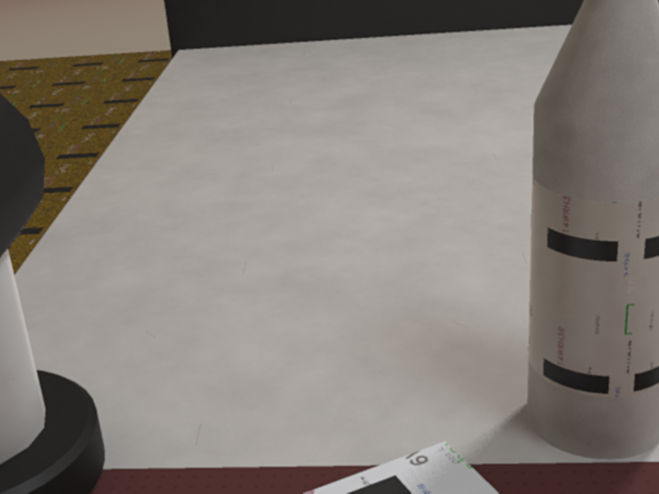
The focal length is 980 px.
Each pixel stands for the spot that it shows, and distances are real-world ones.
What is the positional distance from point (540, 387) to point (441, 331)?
0.429 ft

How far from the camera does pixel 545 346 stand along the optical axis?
0.523 metres

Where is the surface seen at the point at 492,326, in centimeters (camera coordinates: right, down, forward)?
(10.9, 5.4, 66.2)

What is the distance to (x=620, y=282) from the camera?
1.588ft

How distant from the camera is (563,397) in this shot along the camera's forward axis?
525 mm

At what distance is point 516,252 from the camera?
0.759 m

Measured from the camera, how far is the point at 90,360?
2.155ft

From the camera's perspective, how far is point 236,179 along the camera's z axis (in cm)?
93.9

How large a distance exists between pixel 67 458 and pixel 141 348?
0.168 meters

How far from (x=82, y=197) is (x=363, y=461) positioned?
1.606 ft

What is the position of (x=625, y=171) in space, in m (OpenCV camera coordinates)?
(0.137, -0.035, 0.459)

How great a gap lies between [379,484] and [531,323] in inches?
4.73

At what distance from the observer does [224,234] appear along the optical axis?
0.826 metres

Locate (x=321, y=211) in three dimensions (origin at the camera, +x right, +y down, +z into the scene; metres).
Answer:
(-0.007, -0.031, 0.857)

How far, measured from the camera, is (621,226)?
1.546 ft

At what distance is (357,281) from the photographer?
2.406 ft
